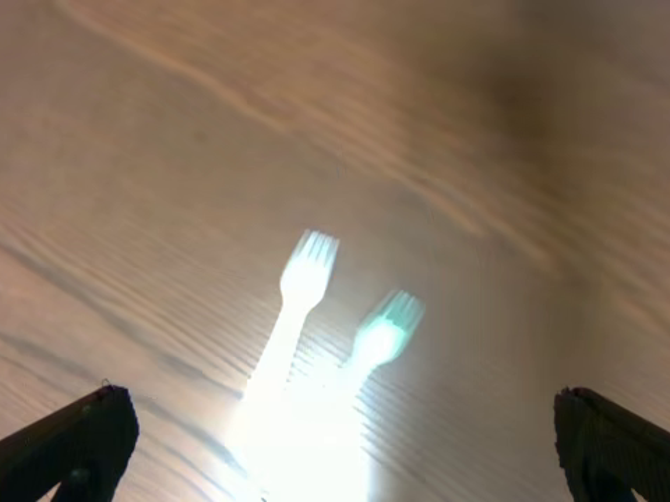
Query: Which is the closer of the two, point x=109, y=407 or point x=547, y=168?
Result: point x=109, y=407
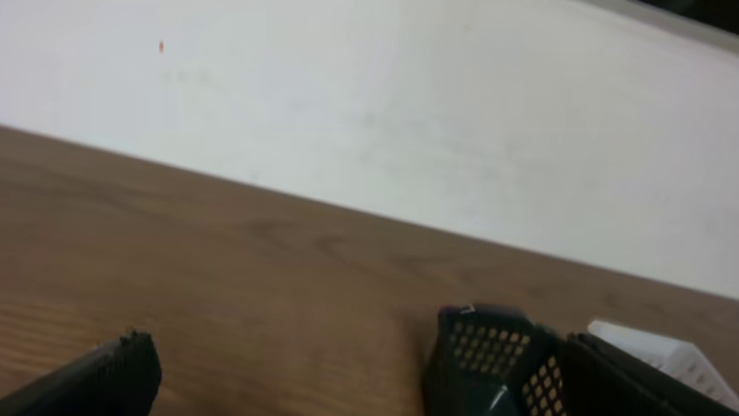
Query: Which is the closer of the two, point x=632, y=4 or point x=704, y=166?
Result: point x=632, y=4
